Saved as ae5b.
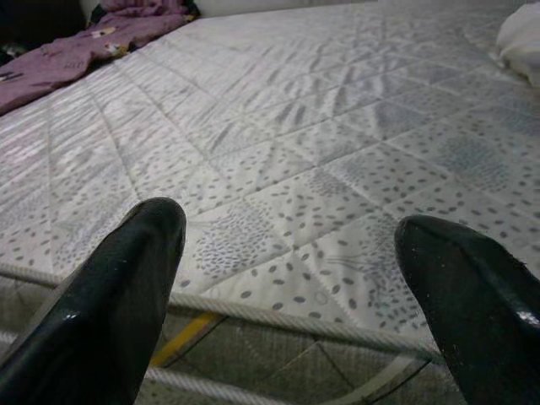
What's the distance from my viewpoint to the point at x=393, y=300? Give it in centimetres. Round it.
24

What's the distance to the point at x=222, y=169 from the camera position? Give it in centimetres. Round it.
41

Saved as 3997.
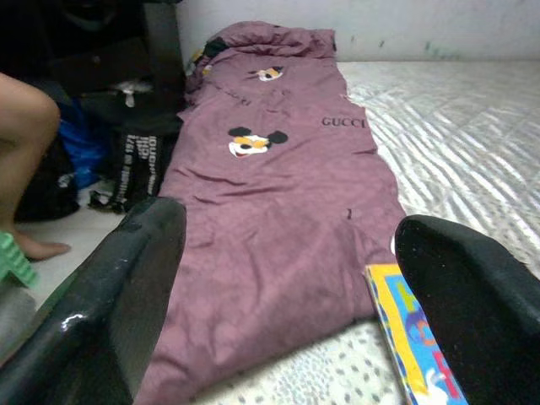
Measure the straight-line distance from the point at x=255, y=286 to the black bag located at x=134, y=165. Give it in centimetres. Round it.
86

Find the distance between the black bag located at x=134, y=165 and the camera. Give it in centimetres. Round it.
107

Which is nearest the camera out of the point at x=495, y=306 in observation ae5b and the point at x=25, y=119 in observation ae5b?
point at x=495, y=306 in observation ae5b

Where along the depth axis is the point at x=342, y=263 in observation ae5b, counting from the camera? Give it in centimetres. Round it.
28

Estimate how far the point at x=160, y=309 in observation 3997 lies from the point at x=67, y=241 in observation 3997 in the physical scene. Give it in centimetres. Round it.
115

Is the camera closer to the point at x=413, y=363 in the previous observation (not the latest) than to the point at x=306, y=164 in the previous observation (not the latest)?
Yes.

